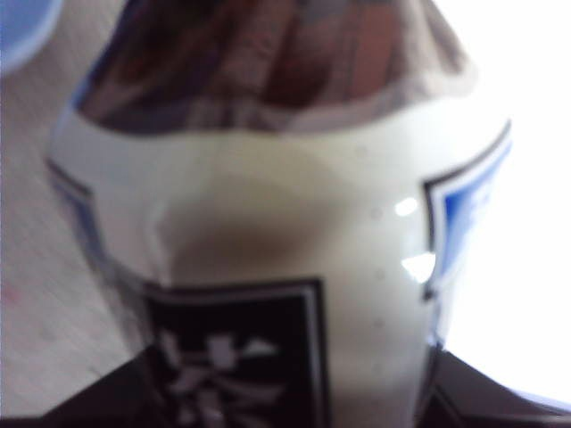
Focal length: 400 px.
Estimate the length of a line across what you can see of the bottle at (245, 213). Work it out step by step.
Actual span ≈ 25.9 cm
Opposite edges: (66, 213), (478, 213)
Apparent span = 478 − 66 = 412 px
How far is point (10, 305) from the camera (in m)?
0.21
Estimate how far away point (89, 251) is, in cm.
25.1
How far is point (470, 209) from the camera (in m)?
0.27
